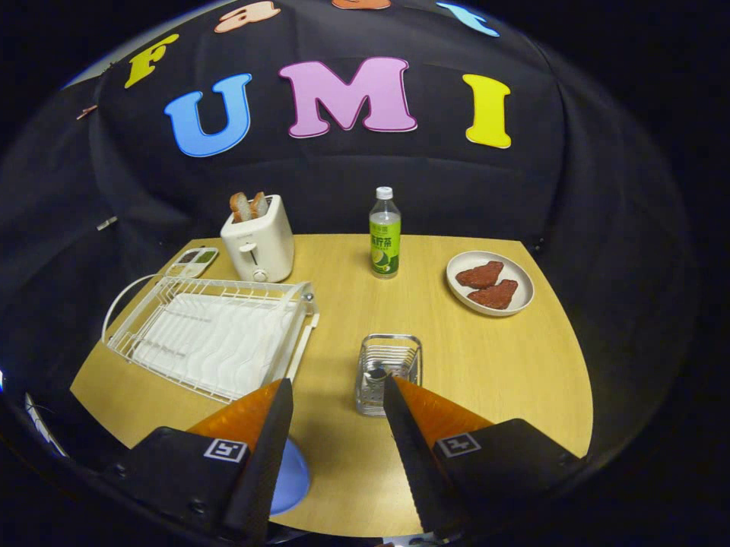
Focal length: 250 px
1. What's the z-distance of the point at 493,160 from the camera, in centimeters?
Estimated at 61.7 cm.
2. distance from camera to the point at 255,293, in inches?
The point at 255,293 sits about 19.7 in away.
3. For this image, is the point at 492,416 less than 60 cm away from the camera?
Yes
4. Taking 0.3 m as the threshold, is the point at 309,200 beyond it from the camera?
Yes
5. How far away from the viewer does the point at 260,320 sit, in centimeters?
Roughly 44.1 cm.
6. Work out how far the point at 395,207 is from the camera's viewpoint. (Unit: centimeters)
The depth is 46.4 cm.
